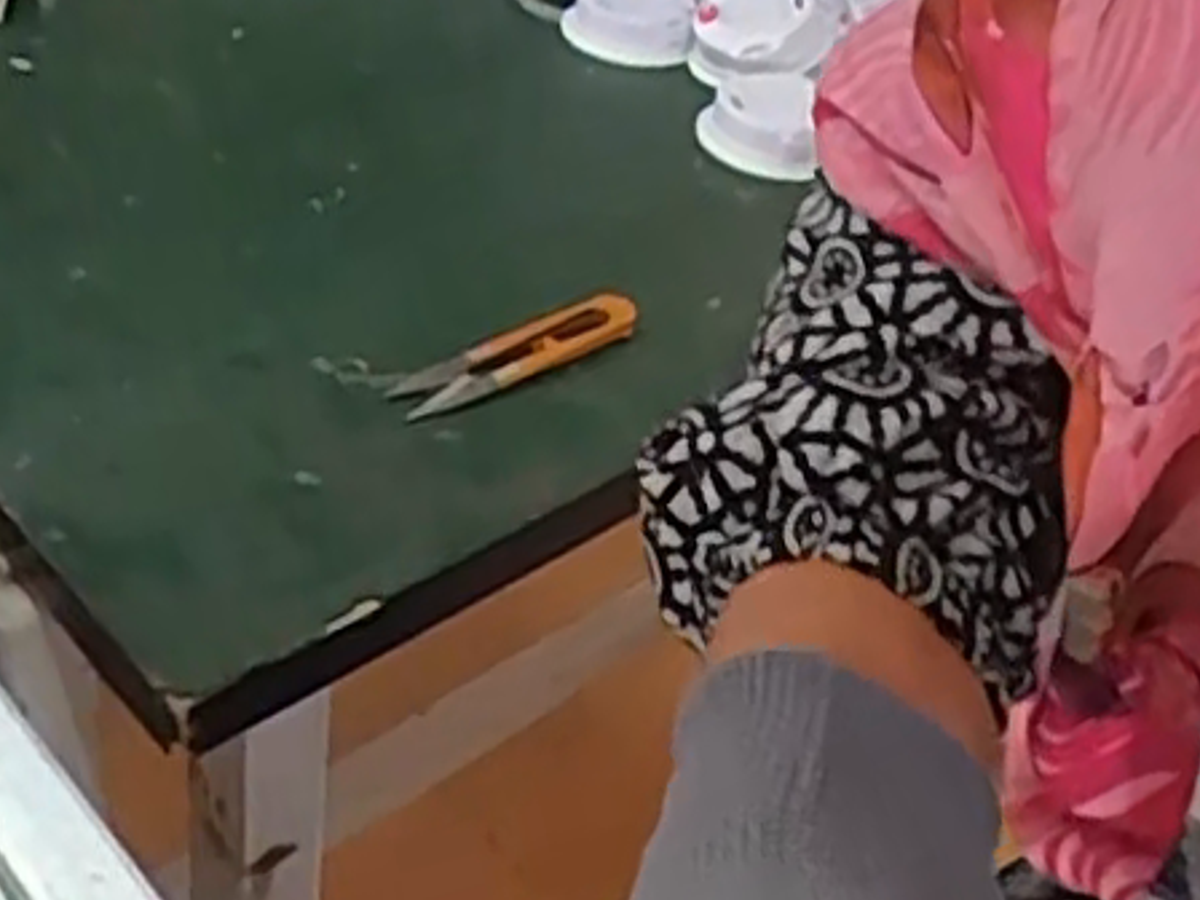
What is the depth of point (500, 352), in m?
0.575
